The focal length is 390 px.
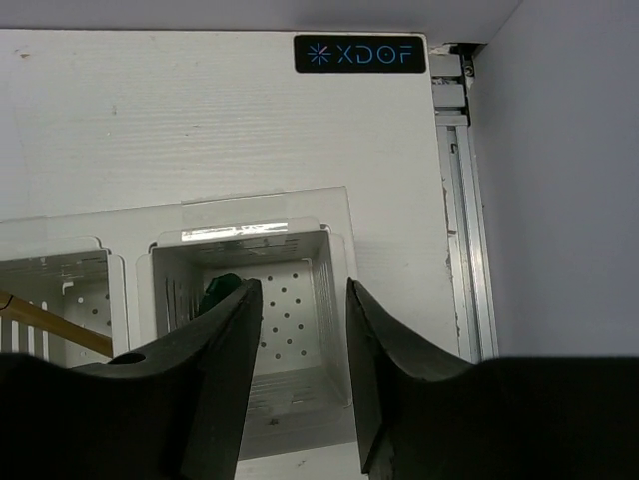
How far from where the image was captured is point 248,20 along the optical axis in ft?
1.01

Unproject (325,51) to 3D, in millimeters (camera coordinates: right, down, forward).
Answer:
(5, -161, 323)

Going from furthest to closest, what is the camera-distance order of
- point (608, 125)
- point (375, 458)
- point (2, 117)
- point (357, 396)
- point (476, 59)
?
point (476, 59) → point (2, 117) → point (608, 125) → point (357, 396) → point (375, 458)

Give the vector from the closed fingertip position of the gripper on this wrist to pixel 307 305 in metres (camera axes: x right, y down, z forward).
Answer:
(-0.003, 0.025, 0.125)

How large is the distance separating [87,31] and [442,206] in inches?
12.41

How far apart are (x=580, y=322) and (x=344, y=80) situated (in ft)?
0.82

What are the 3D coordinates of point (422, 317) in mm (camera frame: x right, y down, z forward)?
(79, 55, 300)

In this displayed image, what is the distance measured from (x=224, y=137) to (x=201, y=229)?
0.530 feet

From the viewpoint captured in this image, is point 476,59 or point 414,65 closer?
point 414,65

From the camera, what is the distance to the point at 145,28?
31.0 centimetres

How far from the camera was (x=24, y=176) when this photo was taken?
0.942 feet

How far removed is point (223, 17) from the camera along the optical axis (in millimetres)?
304

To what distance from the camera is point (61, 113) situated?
29.6 centimetres

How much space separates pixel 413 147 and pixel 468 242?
0.311ft

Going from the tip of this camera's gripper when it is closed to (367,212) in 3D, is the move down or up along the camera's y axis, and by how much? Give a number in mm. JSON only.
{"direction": "up", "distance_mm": 43}

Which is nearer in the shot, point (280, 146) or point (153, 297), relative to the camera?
point (153, 297)

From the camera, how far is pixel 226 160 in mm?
303

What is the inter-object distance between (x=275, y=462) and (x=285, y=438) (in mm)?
144

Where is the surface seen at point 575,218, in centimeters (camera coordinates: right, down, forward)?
(17.0, -1.8, 25.8)

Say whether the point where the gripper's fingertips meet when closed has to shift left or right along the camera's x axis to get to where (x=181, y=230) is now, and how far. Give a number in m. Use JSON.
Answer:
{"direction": "left", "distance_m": 0.052}

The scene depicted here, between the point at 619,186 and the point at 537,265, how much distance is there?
87 millimetres

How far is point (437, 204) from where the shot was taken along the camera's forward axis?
314 mm

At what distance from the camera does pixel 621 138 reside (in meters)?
0.22

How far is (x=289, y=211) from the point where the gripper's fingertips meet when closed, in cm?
3.8

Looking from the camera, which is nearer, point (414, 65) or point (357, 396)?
point (357, 396)

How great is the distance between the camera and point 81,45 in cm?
30.4

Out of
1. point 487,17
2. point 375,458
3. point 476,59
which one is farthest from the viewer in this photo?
point 476,59
